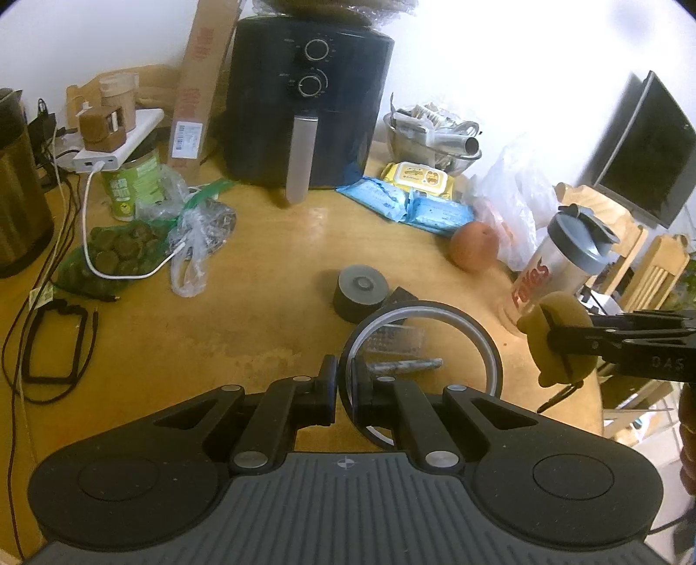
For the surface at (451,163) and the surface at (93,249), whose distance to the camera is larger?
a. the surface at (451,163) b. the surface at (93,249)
a. the surface at (451,163)
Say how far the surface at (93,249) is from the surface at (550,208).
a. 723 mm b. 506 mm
a. 723 mm
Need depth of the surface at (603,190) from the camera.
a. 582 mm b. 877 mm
b. 877 mm
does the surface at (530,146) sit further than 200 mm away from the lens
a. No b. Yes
b. Yes
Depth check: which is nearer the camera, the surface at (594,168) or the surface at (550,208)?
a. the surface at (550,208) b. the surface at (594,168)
a. the surface at (550,208)
